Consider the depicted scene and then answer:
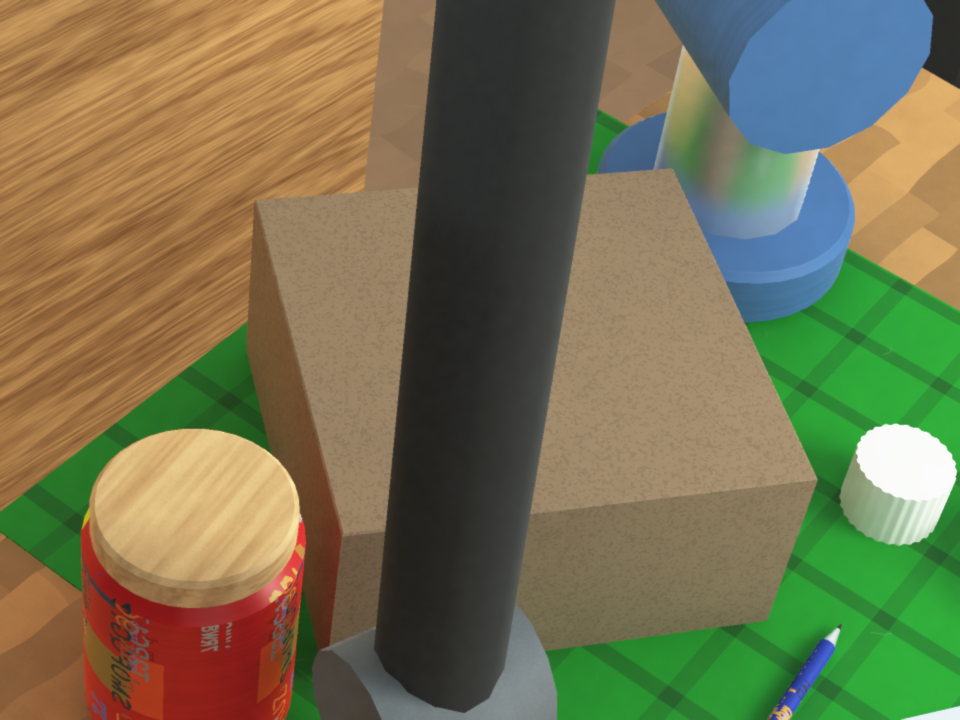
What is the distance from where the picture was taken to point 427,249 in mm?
581

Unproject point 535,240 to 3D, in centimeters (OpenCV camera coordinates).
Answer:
(1.5, -3.3, 56.8)

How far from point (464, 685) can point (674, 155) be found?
15.62 inches

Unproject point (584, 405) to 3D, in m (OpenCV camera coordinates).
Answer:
(0.043, 0.019, 0.855)

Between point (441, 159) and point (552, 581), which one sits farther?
point (552, 581)

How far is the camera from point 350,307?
879mm

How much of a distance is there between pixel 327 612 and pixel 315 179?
79.7 centimetres

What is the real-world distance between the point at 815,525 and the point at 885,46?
22.1cm

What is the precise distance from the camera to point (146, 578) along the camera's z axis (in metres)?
0.736

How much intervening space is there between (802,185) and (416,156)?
1075 mm

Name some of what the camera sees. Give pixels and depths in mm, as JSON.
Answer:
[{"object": "box", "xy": [628, 430], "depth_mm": 848}, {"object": "cap", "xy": [897, 484], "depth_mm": 934}]

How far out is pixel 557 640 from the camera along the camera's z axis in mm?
881

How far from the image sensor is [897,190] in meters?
1.132

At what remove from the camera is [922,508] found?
934 mm

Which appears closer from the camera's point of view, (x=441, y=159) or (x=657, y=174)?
(x=441, y=159)

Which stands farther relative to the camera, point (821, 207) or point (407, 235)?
point (821, 207)

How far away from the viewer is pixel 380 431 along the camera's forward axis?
83.2 cm

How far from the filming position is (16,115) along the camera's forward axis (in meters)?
1.282
